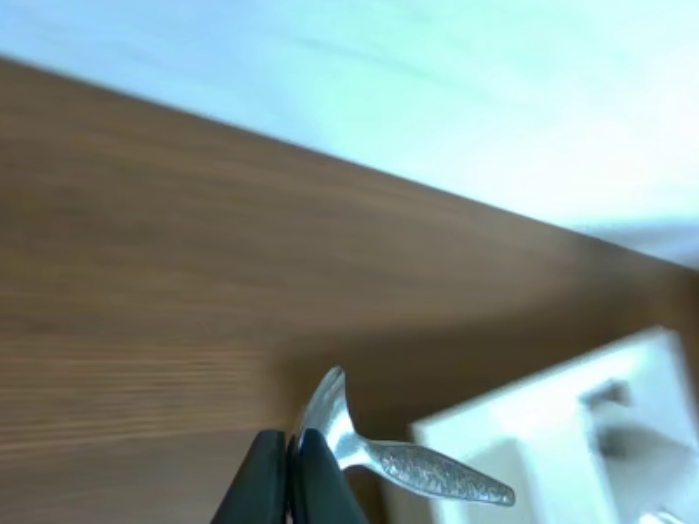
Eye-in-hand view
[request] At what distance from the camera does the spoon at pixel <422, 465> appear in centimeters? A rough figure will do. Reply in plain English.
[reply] 15 cm, roughly.
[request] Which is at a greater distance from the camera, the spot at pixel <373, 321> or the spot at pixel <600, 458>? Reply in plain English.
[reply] The spot at pixel <600, 458> is the more distant one.
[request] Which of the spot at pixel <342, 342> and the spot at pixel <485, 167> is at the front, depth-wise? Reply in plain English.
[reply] Looks like the spot at pixel <342, 342>.
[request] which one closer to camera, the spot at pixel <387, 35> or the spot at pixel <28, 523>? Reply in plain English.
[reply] The spot at pixel <28, 523> sits closer.
